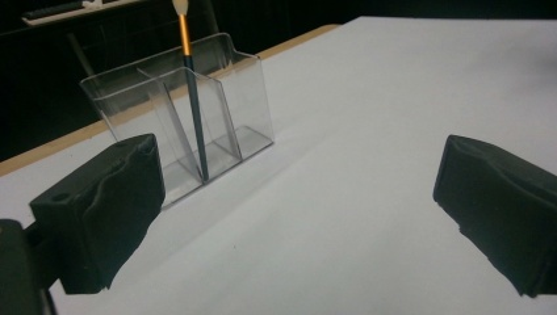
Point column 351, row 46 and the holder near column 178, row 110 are 15 in apart.
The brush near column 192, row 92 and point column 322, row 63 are 12 in apart.
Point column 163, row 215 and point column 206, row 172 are 2 in apart.
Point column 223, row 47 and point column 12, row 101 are 58 in apart.
